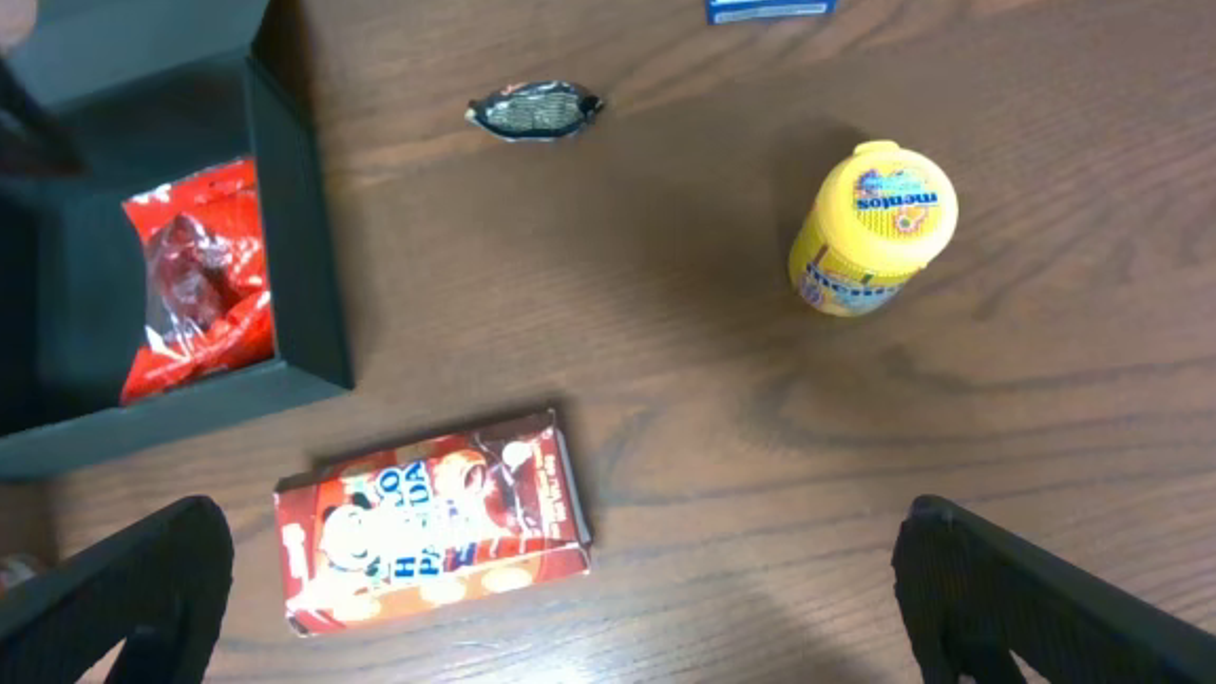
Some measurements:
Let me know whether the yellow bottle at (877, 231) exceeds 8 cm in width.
nope
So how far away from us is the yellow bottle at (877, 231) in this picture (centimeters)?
Somewhere near 28.7 cm.
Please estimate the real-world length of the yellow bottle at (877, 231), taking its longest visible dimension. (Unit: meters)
I'd guess 0.091 m.
